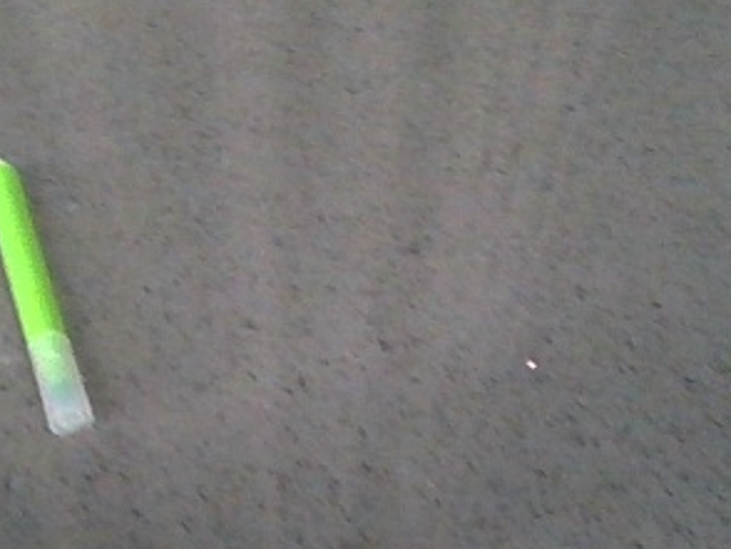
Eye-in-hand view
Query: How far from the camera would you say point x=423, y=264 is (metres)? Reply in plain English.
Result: Maybe 0.395 m.
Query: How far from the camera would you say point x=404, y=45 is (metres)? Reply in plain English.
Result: Maybe 0.489 m.
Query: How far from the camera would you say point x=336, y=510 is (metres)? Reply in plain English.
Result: Maybe 0.319 m.
